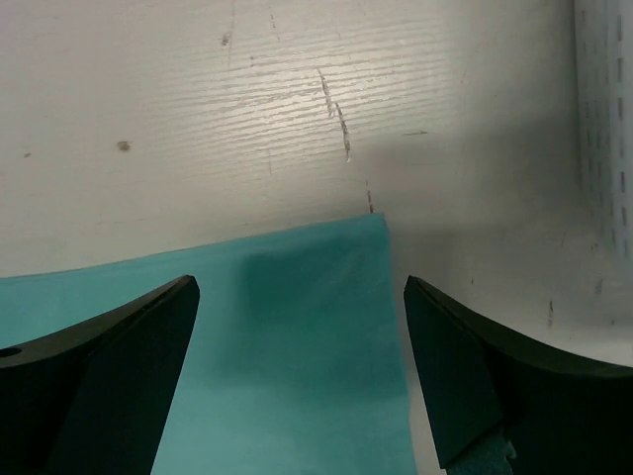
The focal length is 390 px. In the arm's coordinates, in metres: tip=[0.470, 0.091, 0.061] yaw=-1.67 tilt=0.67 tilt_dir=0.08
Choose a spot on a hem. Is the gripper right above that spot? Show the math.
Hem: at (336, 288)
Where the gripper would land: (318, 254)
Gap right in the image ≈ 0.010 m
Gap up in the image ≈ -0.018 m
Image right, in the arm's axes = (cos(yaw), sin(yaw)) = (cos(-1.67), sin(-1.67)) = (-0.099, -0.995)
Image up, in the arm's axes = (-sin(yaw), cos(yaw)) = (0.995, -0.099)
Move = gap right * image right + gap up * image up = 0.010 * (-0.099, -0.995) + (-0.018) * (0.995, -0.099) = (-0.019, -0.008) m
Target = tip + move = (0.470, 0.091) + (-0.019, -0.008) = (0.451, 0.083) m
Distance to move = sqrt((-0.019)^2 + (-0.008)^2) = 0.021 m
Lined up (within 0.02 m)? 0.021 >= 0.02, so no
